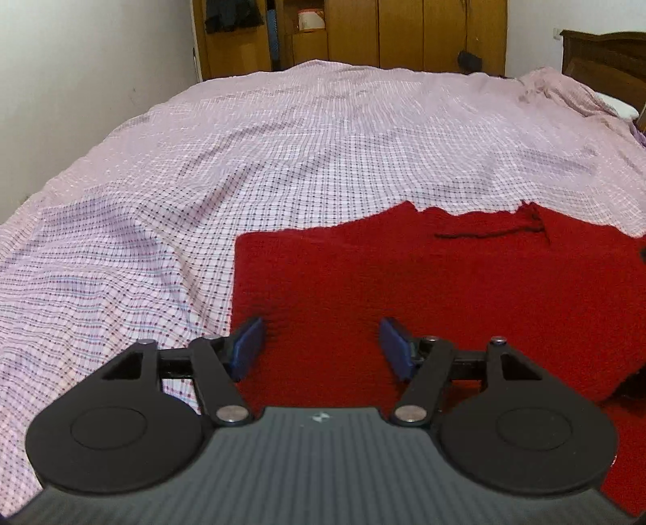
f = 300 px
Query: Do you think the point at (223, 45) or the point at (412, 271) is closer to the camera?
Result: The point at (412, 271).
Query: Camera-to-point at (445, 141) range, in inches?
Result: 15.3 inches.
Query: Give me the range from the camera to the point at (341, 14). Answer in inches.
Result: 77.2 inches.
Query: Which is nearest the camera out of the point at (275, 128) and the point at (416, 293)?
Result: The point at (416, 293).
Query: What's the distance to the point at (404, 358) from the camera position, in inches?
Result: 4.2 inches.
